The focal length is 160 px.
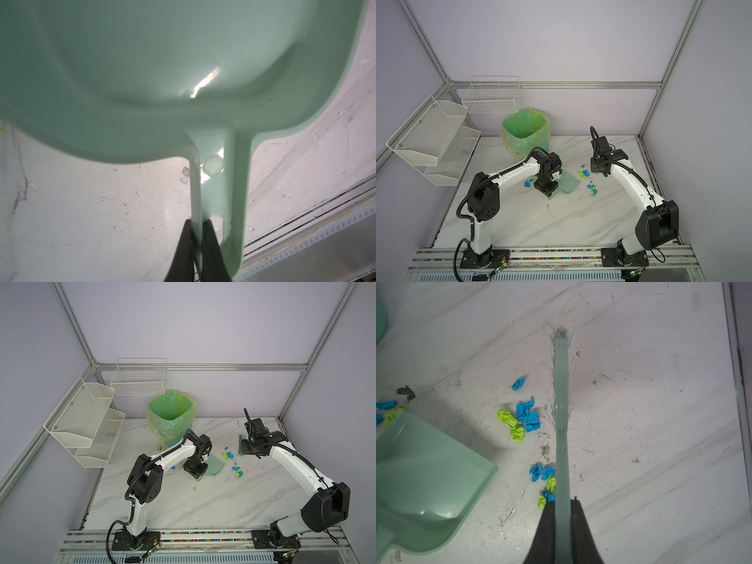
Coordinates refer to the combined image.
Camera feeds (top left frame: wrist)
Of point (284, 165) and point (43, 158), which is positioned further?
point (284, 165)

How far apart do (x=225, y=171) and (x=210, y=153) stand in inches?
0.51

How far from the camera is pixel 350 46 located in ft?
0.225

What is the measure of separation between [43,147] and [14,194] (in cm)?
6.2

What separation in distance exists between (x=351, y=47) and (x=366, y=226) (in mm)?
428

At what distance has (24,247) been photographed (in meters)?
0.194

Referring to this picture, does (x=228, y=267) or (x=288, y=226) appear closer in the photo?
(x=228, y=267)

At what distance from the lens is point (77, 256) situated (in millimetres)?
217

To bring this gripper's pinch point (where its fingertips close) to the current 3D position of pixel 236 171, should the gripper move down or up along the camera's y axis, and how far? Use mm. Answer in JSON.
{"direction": "up", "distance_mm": 36}

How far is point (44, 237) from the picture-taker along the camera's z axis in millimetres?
190

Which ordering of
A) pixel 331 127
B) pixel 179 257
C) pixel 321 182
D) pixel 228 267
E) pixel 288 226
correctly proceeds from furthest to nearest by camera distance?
pixel 288 226, pixel 321 182, pixel 331 127, pixel 228 267, pixel 179 257

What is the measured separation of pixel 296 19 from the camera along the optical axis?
8.1 cm

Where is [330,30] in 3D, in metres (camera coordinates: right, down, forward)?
(0.072, -0.052, 0.074)

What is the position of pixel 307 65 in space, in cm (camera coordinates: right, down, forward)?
(6.6, -3.9, 8.3)

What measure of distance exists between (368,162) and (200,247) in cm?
27.4

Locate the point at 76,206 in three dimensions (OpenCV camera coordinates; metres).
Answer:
(-0.114, 0.062, 0.173)

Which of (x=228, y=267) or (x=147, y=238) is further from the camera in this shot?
(x=147, y=238)

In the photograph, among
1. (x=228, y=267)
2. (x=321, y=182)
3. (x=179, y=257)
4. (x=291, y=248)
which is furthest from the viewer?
(x=291, y=248)

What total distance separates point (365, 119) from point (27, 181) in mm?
346

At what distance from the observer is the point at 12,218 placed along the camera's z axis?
0.170 meters

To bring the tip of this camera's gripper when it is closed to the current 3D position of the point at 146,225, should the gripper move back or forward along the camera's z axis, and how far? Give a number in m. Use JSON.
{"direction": "forward", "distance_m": 0.109}

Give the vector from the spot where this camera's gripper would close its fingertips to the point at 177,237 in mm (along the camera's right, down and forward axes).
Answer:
(-20, 77, 132)

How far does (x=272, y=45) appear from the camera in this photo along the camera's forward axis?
0.286 ft

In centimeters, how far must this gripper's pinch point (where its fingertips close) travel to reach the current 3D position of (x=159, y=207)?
10.6

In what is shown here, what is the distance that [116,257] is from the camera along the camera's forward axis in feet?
0.756

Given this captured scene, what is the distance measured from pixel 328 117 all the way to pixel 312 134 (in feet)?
0.070

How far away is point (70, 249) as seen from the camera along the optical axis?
208 millimetres
